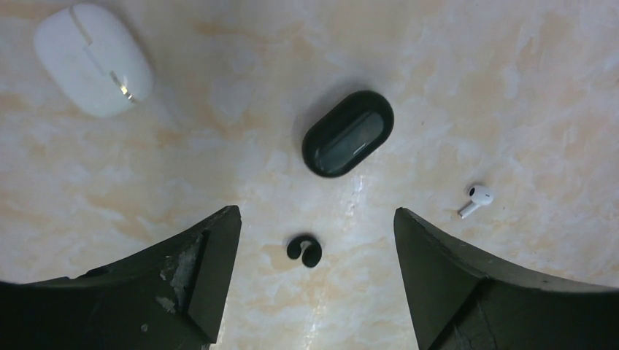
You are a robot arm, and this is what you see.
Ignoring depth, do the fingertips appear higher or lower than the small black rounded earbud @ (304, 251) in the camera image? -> higher
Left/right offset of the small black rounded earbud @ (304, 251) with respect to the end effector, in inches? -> left 0.3 inches
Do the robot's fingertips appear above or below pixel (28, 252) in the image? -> above
